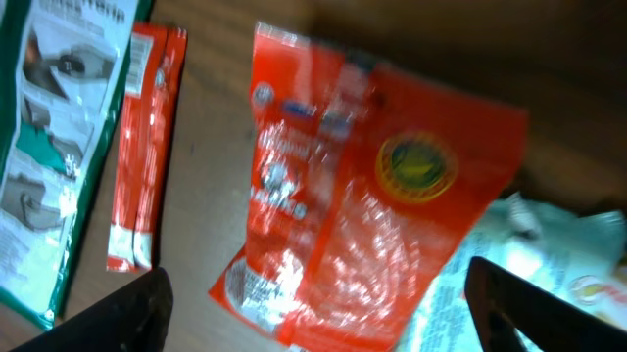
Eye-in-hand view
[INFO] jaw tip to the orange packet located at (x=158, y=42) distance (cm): 16.3
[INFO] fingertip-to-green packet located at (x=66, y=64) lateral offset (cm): left 14.6
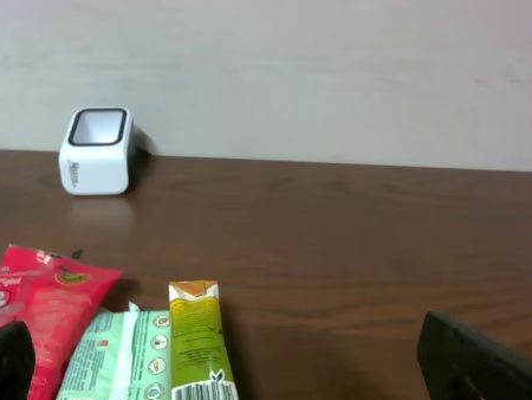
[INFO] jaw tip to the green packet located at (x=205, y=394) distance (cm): 12.2
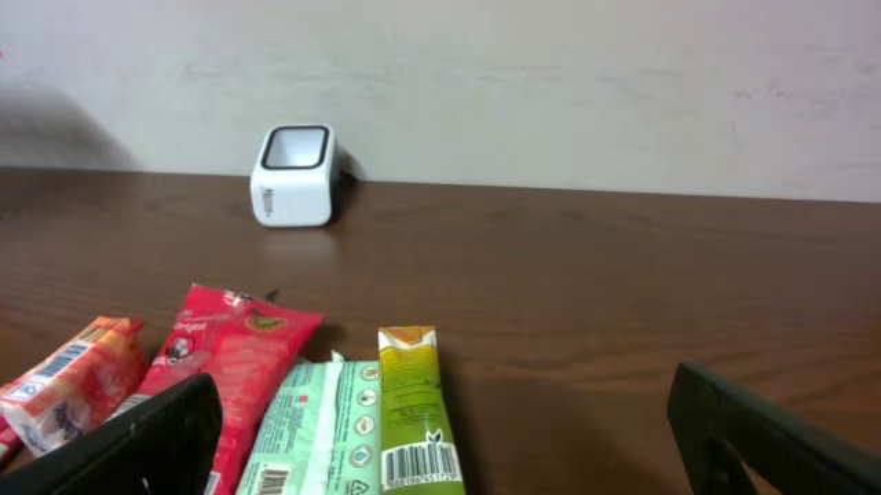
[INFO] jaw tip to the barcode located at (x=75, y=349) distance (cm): 28.4
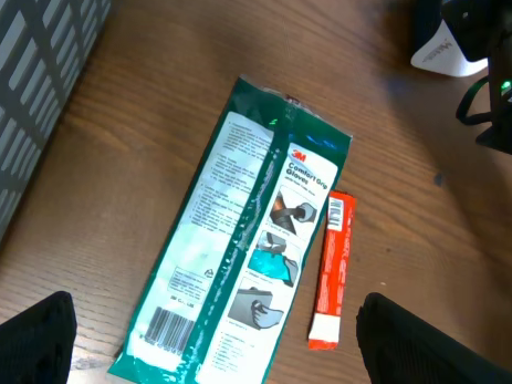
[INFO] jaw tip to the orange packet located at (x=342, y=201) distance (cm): 30.9
